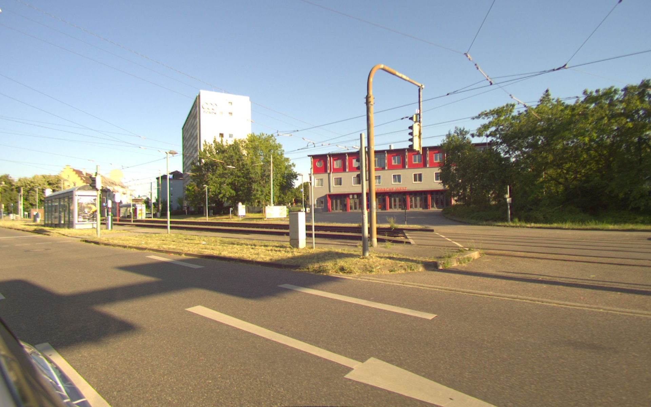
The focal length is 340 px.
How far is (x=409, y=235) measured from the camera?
18009 mm

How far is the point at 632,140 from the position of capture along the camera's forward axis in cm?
2861

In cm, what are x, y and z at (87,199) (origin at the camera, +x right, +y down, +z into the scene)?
(-1664, -18, 2416)

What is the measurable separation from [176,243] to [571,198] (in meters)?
37.9

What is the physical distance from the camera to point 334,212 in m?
70.6

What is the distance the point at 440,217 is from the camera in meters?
45.1

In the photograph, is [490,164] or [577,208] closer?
[577,208]

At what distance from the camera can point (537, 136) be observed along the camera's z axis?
37270mm

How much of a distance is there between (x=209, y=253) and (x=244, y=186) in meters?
62.2

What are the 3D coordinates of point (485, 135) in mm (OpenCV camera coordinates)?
(23478, -9303, 48107)

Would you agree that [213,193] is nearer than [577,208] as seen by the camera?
No

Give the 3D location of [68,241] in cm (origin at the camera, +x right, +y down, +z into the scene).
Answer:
(-1173, 178, 1576)

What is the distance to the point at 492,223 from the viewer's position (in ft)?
104

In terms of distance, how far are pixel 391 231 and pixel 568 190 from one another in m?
26.5

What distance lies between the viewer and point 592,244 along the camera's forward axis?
41.7ft

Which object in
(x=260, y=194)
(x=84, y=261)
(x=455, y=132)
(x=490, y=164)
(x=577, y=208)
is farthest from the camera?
(x=260, y=194)

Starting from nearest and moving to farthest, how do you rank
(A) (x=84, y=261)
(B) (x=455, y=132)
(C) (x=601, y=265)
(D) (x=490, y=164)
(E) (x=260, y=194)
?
(C) (x=601, y=265) < (A) (x=84, y=261) < (D) (x=490, y=164) < (B) (x=455, y=132) < (E) (x=260, y=194)

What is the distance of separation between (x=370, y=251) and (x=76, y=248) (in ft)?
36.6

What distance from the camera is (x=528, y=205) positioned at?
104 ft

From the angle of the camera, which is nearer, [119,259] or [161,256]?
[119,259]

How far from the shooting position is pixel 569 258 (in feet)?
30.4

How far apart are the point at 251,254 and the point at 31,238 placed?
590 inches

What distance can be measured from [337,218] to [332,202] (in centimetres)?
2267
